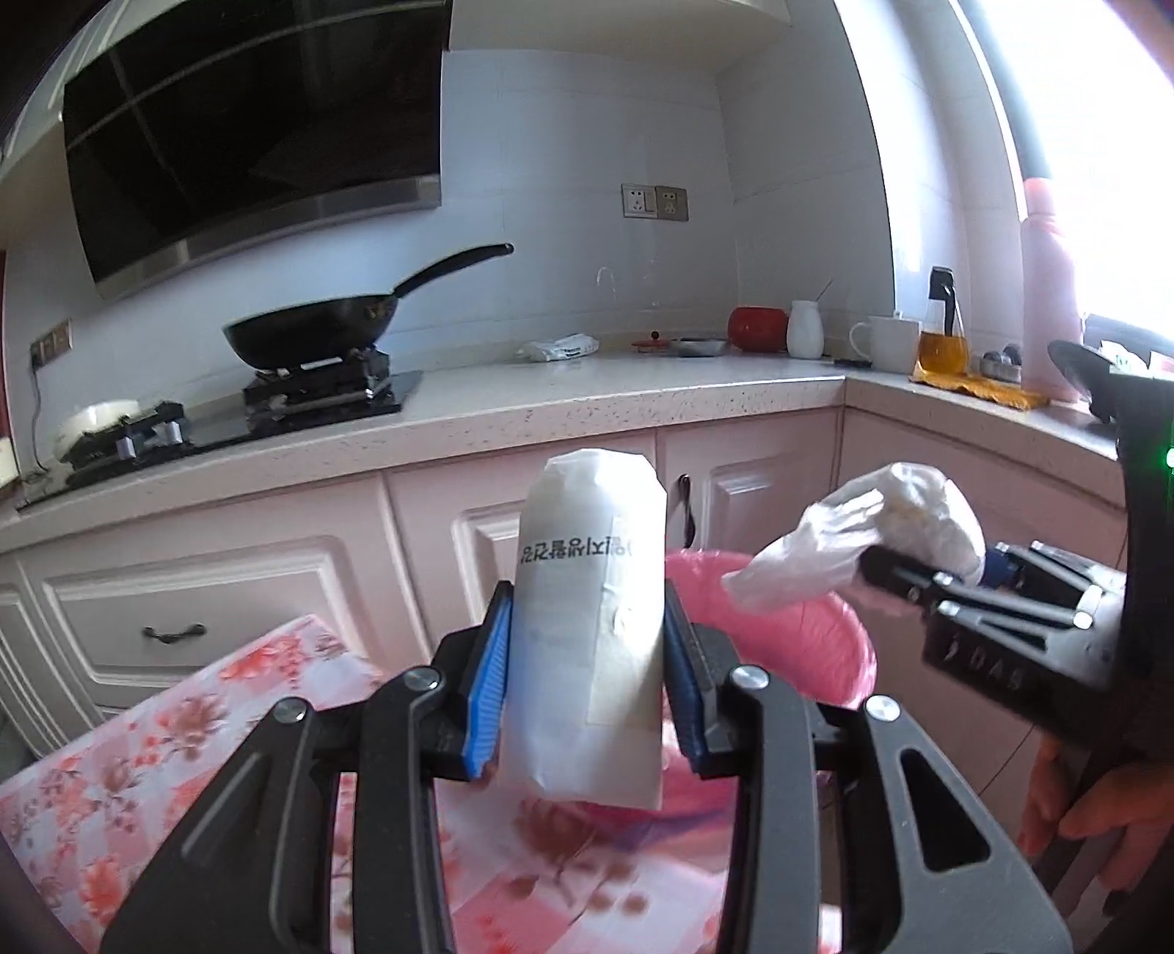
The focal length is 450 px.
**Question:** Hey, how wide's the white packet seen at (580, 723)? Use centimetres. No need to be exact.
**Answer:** About 4 cm.

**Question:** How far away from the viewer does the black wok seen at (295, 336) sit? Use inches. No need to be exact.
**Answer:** About 20 in.

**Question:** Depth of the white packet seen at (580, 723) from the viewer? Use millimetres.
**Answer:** About 90 mm.

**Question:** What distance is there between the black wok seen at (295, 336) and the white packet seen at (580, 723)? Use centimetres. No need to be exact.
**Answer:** About 64 cm.

